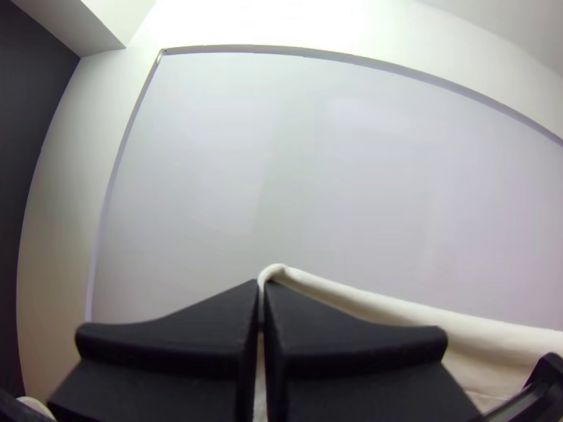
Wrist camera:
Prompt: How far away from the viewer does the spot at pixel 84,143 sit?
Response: 81.6 centimetres

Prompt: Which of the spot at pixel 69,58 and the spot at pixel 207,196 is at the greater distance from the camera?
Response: the spot at pixel 69,58

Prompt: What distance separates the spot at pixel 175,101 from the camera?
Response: 77.0 centimetres

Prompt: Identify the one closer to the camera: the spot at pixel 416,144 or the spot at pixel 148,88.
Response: the spot at pixel 416,144

